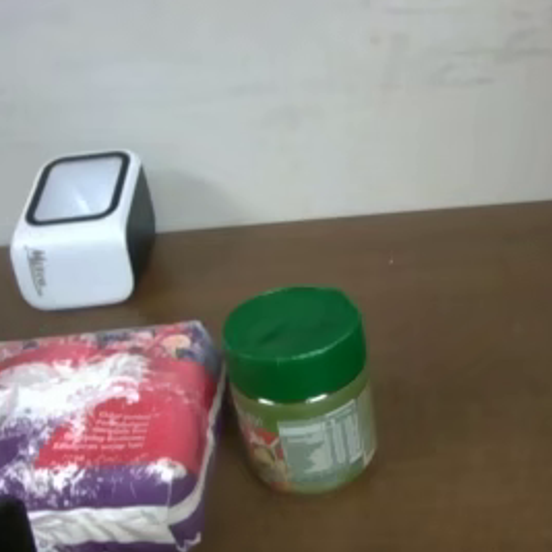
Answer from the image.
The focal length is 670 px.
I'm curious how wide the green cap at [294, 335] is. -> around 6.4 cm
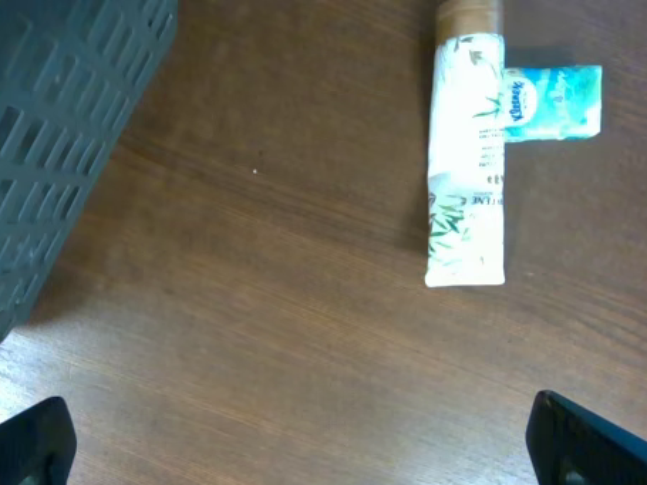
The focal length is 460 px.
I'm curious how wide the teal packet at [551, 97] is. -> around 5.1 cm
